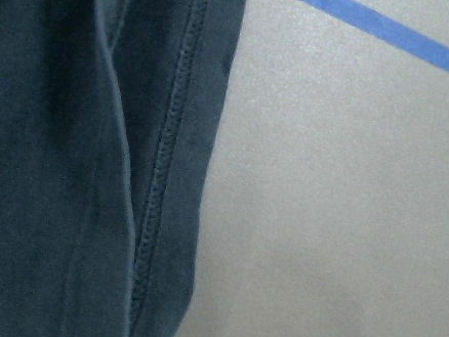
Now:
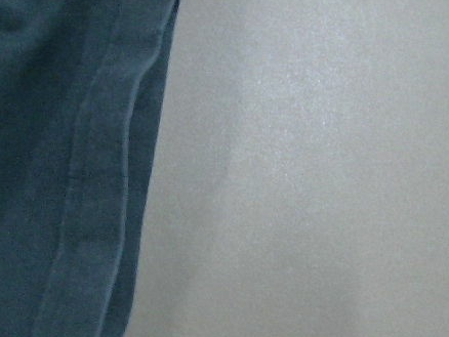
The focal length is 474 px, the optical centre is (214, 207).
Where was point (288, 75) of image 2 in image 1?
out of view
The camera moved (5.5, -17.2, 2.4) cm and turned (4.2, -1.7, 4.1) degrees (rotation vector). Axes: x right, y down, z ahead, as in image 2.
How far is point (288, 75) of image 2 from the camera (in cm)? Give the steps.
In image 1: out of view, so can't triangulate
Depth by eye: about 20.2 cm
